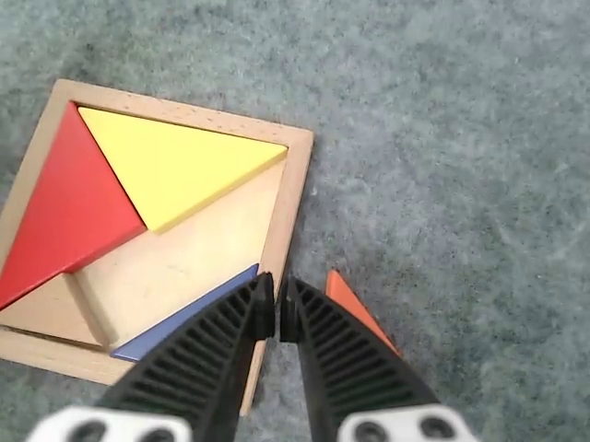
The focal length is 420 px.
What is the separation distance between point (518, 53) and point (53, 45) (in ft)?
0.77

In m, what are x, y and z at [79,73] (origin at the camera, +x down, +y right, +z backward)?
(-0.071, -0.105, -0.210)

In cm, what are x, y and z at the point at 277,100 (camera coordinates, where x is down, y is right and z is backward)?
(-5.7, -0.6, -20.5)

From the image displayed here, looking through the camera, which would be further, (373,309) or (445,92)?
(445,92)

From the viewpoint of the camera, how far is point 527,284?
0.18 m

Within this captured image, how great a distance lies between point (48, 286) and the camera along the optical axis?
6.81 inches

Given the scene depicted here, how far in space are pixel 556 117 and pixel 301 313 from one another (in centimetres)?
17.2

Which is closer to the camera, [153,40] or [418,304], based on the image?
[418,304]

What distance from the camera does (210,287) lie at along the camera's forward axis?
18.1 centimetres

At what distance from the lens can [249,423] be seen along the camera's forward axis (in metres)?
0.17

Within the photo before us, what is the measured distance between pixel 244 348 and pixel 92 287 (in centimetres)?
10.6

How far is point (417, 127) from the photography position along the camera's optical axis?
0.20 metres

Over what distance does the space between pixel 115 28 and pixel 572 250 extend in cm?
24.4

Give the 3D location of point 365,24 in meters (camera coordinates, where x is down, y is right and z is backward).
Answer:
(-0.098, 0.038, -0.214)

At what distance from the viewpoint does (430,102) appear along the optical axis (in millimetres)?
204

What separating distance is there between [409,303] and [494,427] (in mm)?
57

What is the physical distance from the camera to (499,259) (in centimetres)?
18.5

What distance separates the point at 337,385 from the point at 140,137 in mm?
146

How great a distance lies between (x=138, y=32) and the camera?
215 mm

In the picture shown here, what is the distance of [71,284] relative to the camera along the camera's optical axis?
0.578ft
